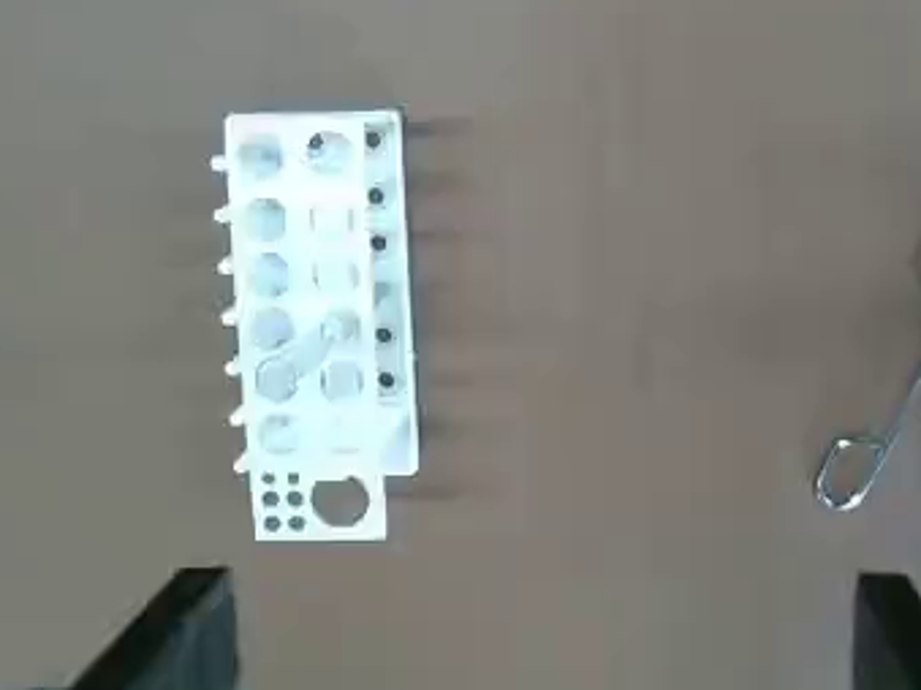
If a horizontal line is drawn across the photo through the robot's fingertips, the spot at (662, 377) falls above it.
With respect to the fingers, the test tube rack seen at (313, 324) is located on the left.
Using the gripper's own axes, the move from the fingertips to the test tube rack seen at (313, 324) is 5.9 inches left, 1.5 inches down and 14.9 inches forward.
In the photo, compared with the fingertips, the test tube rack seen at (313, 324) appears higher.
